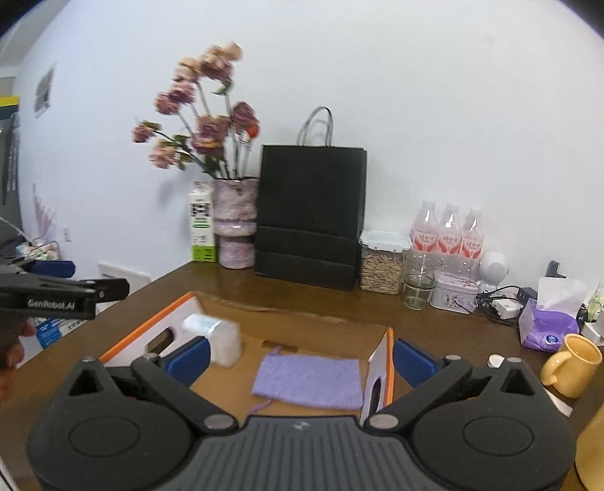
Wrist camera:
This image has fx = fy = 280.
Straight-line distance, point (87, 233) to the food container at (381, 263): 56 inches.
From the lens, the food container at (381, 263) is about 25 inches away.
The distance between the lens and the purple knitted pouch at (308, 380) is 14 inches.
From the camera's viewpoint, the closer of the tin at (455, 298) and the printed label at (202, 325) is the printed label.
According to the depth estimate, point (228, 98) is 28 inches from the camera.
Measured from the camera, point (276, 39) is 23 inches away.
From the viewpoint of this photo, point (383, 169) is 26 inches away.
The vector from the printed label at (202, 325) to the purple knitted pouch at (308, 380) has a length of 7 inches.
